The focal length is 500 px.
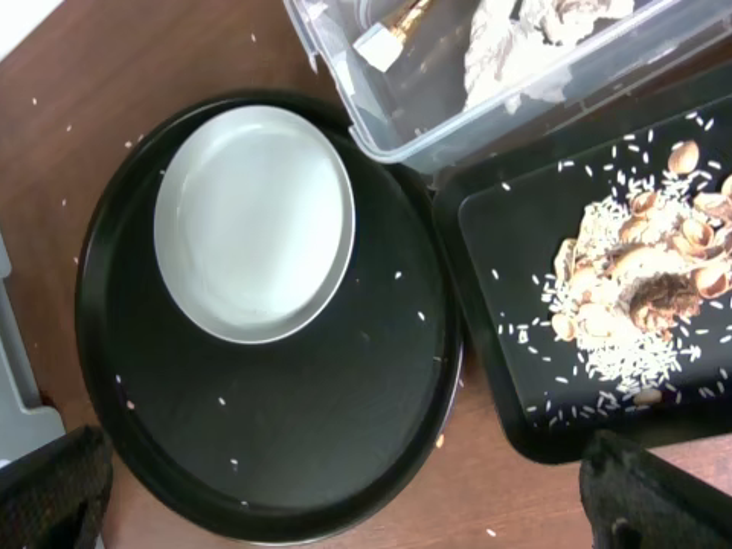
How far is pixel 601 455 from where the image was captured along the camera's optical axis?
0.090m

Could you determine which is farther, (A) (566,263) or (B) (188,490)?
(B) (188,490)

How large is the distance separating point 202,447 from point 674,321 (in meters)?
0.374

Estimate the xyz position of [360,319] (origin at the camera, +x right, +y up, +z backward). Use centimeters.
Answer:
(-0.4, -3.4, -37.5)

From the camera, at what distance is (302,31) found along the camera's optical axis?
0.291m

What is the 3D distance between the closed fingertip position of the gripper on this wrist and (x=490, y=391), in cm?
25.4

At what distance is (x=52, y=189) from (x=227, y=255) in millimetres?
237

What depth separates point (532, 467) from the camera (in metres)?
0.338

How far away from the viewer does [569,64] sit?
246 millimetres

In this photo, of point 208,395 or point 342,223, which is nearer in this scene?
point 342,223

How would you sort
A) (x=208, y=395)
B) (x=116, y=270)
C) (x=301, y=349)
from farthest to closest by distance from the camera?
(x=116, y=270) → (x=208, y=395) → (x=301, y=349)

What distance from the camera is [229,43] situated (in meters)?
0.424

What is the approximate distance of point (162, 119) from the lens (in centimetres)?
44.9

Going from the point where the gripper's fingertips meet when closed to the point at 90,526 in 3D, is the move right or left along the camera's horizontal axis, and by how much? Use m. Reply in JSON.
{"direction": "left", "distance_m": 0.044}

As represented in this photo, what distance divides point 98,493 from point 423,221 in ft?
0.962

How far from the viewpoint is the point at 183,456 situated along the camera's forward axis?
435 millimetres

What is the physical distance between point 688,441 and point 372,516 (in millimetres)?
208

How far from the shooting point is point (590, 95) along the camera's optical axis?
1.039ft

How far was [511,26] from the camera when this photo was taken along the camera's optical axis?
0.313 metres

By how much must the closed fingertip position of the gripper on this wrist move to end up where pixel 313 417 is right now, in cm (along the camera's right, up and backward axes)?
(-3.7, -7.8, -29.4)

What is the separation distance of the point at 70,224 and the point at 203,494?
0.297 m

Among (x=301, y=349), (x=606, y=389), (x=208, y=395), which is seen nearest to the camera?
(x=606, y=389)

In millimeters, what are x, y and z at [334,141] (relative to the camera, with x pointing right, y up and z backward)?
(-24, 103, -379)

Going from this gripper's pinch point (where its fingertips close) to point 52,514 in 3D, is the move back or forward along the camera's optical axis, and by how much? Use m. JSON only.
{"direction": "back", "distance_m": 0.019}

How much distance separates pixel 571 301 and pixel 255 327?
0.774 ft

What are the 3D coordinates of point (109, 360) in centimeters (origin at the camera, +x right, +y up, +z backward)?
(-24.8, -8.3, -46.5)

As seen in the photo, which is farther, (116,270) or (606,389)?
(116,270)
